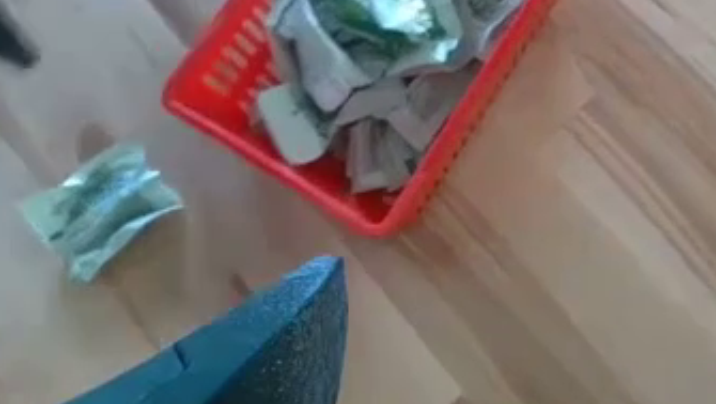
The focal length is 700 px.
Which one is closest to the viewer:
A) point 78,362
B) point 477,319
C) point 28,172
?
point 477,319

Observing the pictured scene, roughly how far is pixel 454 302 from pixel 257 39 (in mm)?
141

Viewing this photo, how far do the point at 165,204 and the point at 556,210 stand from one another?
18.0 centimetres

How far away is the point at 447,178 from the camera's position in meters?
0.307

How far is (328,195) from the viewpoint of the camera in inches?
10.38

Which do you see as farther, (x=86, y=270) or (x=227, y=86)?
(x=86, y=270)

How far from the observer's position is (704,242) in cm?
26.6

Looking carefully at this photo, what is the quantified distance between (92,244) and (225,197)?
64 millimetres

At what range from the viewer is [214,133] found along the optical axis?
0.282 metres

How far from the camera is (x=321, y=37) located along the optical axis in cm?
29.1

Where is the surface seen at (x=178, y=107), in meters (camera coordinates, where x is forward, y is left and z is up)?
(0.287, 0.069, 0.037)

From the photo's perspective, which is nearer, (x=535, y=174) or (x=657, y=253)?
(x=657, y=253)

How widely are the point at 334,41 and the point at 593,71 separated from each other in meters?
0.115

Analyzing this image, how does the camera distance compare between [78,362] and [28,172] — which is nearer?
[78,362]

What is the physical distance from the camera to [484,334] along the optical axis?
0.286m

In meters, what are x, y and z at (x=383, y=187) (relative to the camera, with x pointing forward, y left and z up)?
(0.309, -0.012, 0.007)

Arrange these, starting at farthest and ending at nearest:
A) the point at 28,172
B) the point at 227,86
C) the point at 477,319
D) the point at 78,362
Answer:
the point at 28,172 → the point at 78,362 → the point at 227,86 → the point at 477,319

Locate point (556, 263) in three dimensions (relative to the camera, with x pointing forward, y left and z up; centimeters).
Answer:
(28.3, -8.3, -2.6)

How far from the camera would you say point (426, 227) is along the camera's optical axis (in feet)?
1.000

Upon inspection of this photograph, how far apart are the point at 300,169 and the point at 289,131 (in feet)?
0.057

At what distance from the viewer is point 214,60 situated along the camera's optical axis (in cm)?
30.0

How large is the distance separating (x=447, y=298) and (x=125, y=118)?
18.7cm

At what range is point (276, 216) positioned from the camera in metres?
0.328
